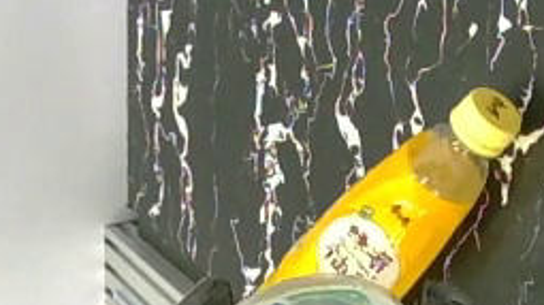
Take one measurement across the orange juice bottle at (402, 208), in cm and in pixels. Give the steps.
True span ≈ 5.4 cm
Edge pixels: (368, 174), (442, 248)
Span in pixels = √((442 − 368)² + (248 − 174)²) = 105 px
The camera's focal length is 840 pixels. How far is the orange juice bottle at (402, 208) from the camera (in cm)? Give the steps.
Depth = focal length × true span ÷ span in pixels = 840 × 5.4 ÷ 105 = 43.2 cm
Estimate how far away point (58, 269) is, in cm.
85.1
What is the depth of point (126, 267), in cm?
83.4
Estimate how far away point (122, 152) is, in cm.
83.6
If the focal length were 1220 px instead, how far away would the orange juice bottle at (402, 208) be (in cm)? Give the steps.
Depth = focal length × true span ÷ span in pixels = 1220 × 5.4 ÷ 105 = 62.7 cm
